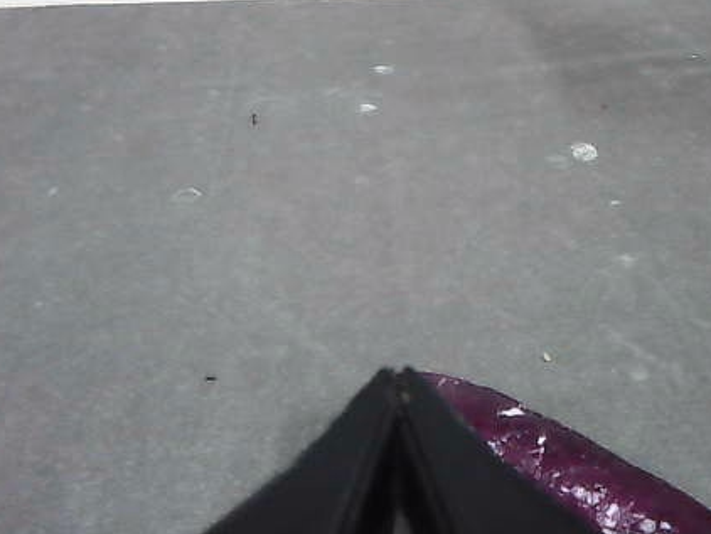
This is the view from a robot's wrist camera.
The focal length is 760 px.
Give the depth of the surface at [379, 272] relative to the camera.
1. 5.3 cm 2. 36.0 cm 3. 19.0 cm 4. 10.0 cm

2

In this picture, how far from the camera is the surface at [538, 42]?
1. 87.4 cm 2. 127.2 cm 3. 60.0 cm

3

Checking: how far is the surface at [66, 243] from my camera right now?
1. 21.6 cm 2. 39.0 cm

2

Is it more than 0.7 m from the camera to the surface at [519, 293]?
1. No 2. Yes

1

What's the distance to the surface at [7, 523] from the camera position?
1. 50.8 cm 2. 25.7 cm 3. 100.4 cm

2

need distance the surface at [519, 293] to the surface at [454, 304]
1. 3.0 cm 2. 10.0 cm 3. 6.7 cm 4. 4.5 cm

1

